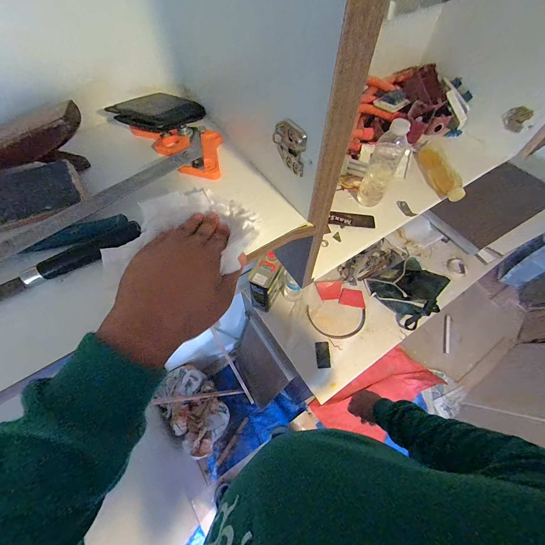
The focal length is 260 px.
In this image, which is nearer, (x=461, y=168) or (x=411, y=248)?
(x=461, y=168)

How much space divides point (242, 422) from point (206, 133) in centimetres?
172.0

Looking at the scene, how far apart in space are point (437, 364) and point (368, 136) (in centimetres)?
186.1

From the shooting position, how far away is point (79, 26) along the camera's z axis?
0.370m

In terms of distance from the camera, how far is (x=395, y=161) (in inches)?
20.81

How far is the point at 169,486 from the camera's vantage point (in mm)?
1182

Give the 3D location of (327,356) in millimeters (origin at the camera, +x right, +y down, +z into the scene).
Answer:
(215, 330, 1029)

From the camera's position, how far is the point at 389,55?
0.886 meters

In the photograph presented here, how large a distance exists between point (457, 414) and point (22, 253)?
2202 mm

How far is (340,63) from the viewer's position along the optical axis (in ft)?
0.624

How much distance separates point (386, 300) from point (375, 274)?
0.178m

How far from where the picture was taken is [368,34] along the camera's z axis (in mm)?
184

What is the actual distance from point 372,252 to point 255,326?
661 millimetres

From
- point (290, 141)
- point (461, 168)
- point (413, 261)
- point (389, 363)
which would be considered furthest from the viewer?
point (389, 363)

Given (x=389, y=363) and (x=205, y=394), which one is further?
(x=389, y=363)

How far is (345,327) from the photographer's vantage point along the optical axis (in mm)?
1086

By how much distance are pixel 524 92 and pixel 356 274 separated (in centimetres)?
73.5

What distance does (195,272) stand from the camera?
9.32 inches

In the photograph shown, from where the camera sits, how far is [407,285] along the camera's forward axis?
1104 mm

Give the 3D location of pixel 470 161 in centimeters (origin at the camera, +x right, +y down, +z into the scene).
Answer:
(59.0, -33.0, 78.1)

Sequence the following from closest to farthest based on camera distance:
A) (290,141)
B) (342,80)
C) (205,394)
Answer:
(342,80) → (290,141) → (205,394)

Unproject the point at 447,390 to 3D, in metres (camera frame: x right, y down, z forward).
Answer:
(1.138, 0.770, 1.710)

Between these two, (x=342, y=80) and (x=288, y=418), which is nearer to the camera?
(x=342, y=80)
